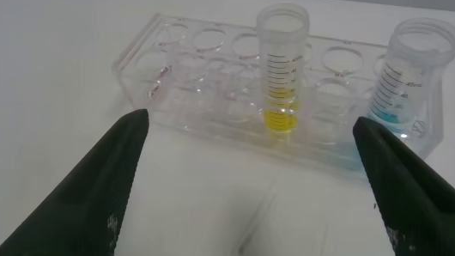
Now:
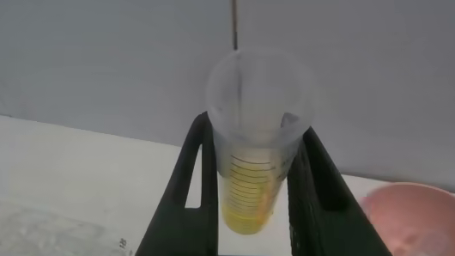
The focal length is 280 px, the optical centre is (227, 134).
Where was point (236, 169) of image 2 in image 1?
moved
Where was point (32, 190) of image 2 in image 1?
[227, 51]
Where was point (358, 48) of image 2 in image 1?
out of view
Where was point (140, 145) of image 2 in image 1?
[344, 9]
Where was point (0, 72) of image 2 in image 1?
out of view
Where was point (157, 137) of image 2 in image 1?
out of view
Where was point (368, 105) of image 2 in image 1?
out of view
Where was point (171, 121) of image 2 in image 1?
out of view
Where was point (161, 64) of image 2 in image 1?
out of view
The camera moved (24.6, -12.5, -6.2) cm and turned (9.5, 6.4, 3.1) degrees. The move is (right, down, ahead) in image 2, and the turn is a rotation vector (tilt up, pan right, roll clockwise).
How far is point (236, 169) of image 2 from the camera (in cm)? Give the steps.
Match in image 1: it moved, so can't triangulate
Estimated depth: about 11.0 cm
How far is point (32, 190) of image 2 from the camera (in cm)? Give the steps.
Match in image 1: (227, 51)
Lens distortion: small
Without the rotation = (227, 51) rotated by (-9.5, -6.4, -3.1) degrees = (193, 100)
Shift in x = 193 - 32 = 161 px
Pixels from centre = 193 - 227 = -34 px
Depth = (focal length * move right - pixels from centre * move ahead) / shift = (280 * 24.6 - (-34) * (-6.2)) / 161 = (6888 - 210.8) / 161 = 6677.2 / 161 = 41.5 cm
